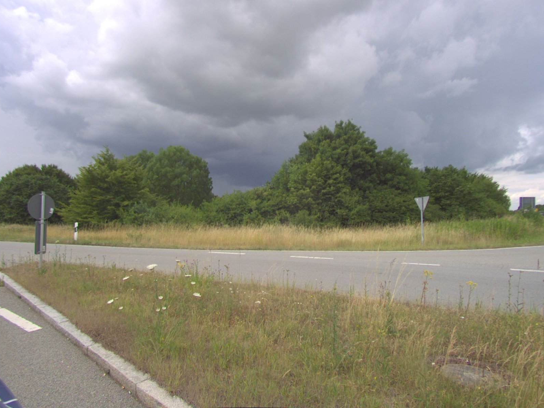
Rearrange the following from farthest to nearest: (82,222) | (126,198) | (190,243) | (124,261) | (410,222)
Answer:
1. (126,198)
2. (82,222)
3. (410,222)
4. (190,243)
5. (124,261)

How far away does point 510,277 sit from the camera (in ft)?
26.3

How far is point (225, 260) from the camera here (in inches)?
413

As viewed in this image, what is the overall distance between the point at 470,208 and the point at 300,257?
29724mm

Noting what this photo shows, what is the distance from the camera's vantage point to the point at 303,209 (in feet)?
89.6

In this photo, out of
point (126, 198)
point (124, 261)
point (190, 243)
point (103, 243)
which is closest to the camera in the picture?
point (124, 261)

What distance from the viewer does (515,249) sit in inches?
584

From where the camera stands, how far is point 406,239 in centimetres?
1752

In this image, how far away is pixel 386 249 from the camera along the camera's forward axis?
14.9 m

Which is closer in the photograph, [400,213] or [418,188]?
[400,213]

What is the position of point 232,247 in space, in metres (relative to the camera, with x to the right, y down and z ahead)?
(-1.86, 1.97, 15.72)

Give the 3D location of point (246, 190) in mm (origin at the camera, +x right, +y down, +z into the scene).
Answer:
(-2158, -1061, 28201)

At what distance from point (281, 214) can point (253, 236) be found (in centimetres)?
944

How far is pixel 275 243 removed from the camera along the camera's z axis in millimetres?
16525

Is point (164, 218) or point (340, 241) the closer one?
point (340, 241)

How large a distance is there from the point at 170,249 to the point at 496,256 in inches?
479

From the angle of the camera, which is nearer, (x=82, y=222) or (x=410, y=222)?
(x=410, y=222)

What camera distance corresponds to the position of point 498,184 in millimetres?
36176

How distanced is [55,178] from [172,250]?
4080 centimetres

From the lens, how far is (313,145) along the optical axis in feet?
108

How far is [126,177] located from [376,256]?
868 inches

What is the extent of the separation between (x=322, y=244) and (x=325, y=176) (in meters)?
13.0

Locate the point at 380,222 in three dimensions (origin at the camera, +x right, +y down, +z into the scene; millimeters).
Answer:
(8671, 1436, 27768)
